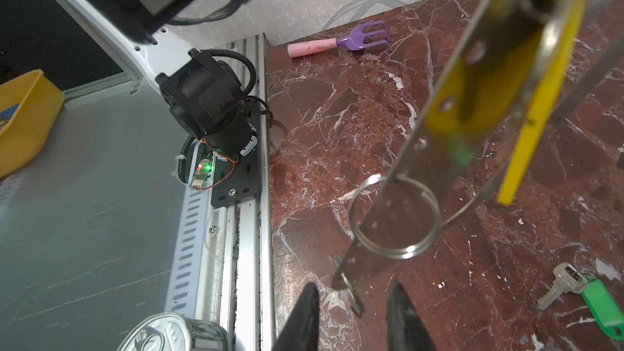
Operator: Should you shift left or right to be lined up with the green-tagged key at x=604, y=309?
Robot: Looks like right.
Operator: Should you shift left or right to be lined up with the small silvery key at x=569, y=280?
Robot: Looks like right.
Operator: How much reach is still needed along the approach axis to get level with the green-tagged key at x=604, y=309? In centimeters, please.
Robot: That'd be 9.2 centimeters.
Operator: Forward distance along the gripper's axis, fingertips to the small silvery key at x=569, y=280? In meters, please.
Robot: Estimated 0.115 meters.
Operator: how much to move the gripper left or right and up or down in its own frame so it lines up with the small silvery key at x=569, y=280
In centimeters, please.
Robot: Move the gripper 21.6 centimeters right and 14.8 centimeters down.
